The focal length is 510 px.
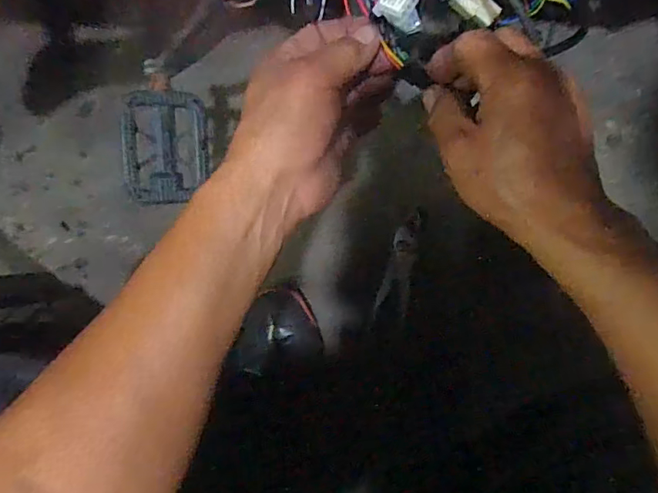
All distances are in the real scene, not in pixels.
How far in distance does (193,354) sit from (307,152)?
0.119m

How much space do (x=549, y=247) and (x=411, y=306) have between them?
361 millimetres

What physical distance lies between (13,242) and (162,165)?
363 millimetres

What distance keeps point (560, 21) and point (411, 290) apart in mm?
346

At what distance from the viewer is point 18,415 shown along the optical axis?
0.215 metres

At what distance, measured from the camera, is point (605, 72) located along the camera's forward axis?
0.567 metres

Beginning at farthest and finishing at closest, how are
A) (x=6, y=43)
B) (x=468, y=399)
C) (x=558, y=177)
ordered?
(x=6, y=43) > (x=468, y=399) > (x=558, y=177)

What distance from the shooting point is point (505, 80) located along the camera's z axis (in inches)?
9.76

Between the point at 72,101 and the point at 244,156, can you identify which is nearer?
the point at 244,156

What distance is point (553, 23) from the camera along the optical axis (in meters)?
0.579

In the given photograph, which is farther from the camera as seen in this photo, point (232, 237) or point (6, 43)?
point (6, 43)

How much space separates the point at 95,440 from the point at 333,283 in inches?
16.94

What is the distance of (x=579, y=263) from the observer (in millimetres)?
245

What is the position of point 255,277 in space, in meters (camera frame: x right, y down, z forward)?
(-0.039, 0.016, 0.269)

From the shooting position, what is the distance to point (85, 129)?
2.127ft

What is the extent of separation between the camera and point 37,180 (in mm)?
639

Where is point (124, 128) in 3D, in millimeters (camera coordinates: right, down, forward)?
(-167, -97, 418)

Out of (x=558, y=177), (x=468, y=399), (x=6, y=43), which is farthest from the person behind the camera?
(x=6, y=43)

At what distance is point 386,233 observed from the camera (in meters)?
0.611

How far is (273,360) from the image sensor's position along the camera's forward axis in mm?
606

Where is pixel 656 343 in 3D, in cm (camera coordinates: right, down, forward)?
(14.8, 4.4, 23.2)

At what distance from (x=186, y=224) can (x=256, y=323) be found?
37.1cm

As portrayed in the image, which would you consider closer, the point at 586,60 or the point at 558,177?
the point at 558,177
